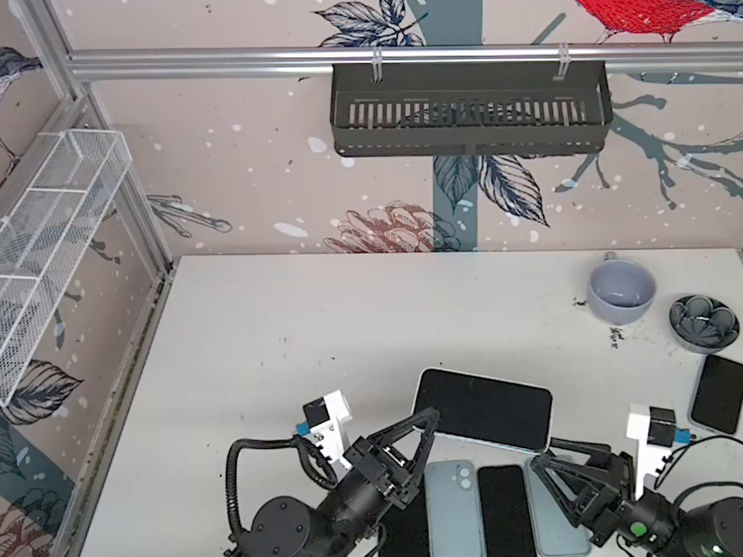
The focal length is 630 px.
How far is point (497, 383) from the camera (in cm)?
69.9
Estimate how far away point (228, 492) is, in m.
0.57
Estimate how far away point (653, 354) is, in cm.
110.3
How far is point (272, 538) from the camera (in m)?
0.56
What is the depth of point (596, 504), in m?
0.63
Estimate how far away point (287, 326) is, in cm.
114.7
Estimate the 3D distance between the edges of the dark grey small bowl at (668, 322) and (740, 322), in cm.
11.7
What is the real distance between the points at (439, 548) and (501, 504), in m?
0.11
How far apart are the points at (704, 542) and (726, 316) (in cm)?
59.8
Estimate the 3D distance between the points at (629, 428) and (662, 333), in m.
0.54
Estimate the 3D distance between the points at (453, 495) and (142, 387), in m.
0.56
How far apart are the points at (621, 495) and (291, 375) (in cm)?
64.0
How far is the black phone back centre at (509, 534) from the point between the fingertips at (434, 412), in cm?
30.2
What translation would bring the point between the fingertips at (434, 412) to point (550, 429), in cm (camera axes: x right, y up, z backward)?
12.3, -1.5, 2.0
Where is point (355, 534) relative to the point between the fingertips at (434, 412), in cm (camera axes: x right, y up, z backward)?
-8.0, -11.4, 5.5
